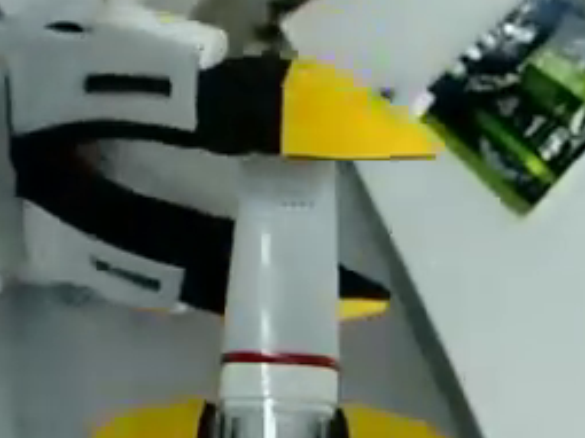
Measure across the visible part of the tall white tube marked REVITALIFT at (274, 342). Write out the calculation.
True span ≈ 2.7 cm
Edges: (225, 339), (337, 346)
Span in pixels = √((337 - 225)² + (346 - 339)²) = 112 px
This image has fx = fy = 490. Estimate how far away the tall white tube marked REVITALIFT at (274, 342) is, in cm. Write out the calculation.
Distance from the camera = focal length × true span / span in pixels = 490 × 2.7 / 112 = 11.8 cm
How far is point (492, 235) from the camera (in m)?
0.24
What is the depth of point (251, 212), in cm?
13.2
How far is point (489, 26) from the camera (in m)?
0.30
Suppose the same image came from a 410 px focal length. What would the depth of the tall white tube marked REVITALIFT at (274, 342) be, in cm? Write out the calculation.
Distance from the camera = focal length × true span / span in pixels = 410 × 2.7 / 112 = 9.9 cm
